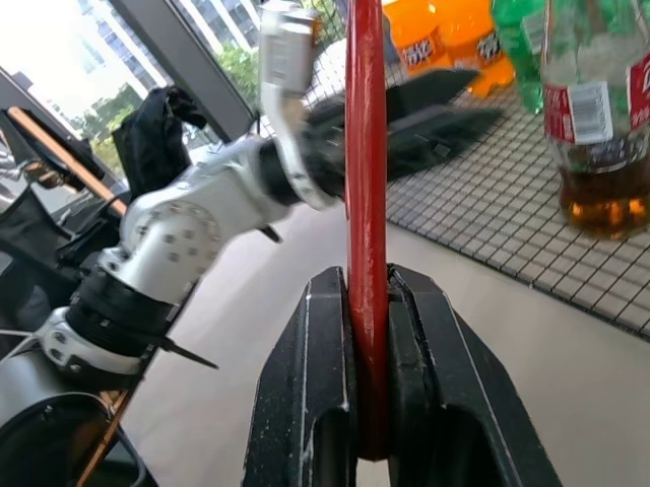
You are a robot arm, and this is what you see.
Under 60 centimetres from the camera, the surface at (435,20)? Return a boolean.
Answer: True
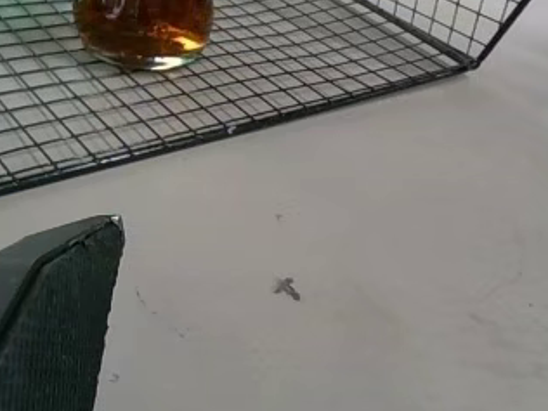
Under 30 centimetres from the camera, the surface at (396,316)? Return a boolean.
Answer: True
